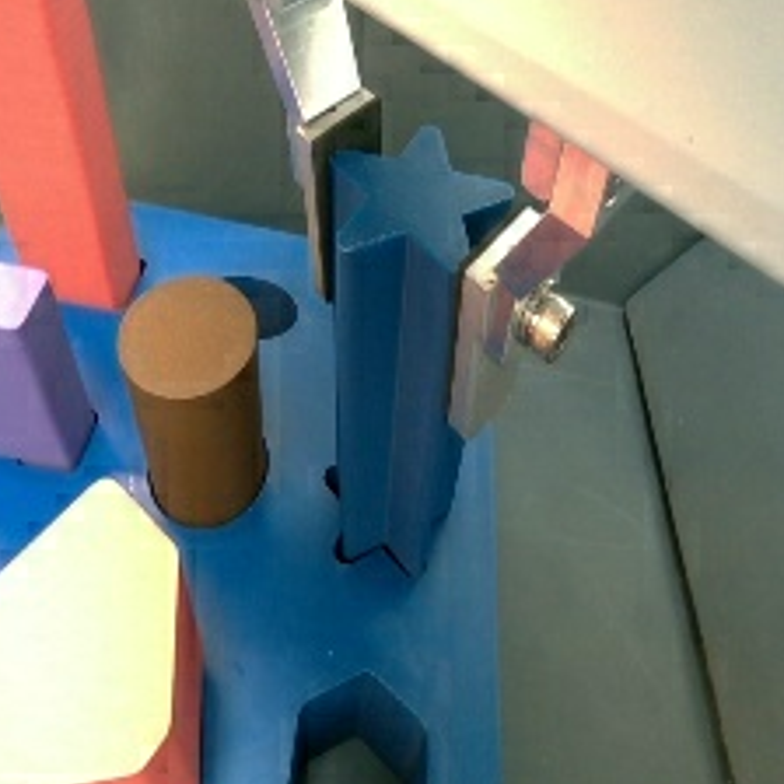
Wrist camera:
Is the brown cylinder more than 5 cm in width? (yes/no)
No.
